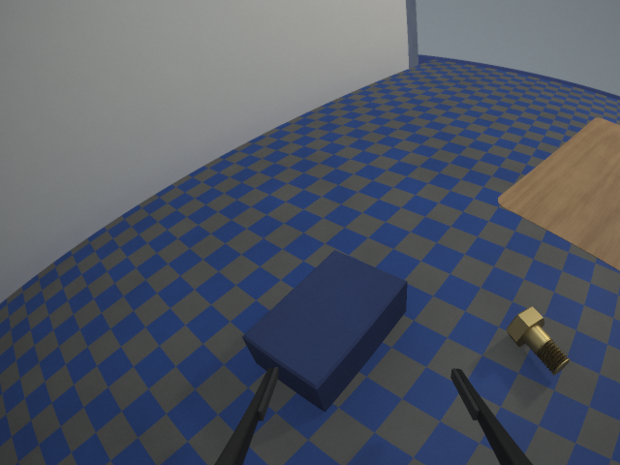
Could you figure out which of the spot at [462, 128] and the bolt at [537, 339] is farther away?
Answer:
the spot at [462, 128]
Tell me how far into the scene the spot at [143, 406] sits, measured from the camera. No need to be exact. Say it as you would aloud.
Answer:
seventeen centimetres
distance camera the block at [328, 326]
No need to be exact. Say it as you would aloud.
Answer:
sixteen centimetres
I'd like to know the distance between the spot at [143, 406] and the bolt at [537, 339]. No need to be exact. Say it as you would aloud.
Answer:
twenty-one centimetres
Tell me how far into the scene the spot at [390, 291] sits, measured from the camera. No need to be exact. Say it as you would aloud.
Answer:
seventeen centimetres
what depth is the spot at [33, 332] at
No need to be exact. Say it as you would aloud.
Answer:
twenty-two centimetres
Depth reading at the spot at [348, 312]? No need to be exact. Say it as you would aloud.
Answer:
seventeen centimetres
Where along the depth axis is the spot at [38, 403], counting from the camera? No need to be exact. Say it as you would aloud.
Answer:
seventeen centimetres
